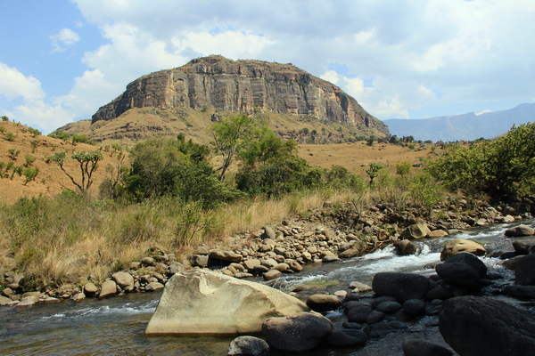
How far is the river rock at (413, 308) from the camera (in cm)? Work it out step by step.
Endpoints: (402, 307), (425, 307)
Physical size ≈ 37.5 cm
Size in the image = 425 − 402 = 23 px
Focal length ≈ 330 px
Distance from the camera = focal length × physical size / size in the image = 330 × 37.5 / 23 = 538.0 cm
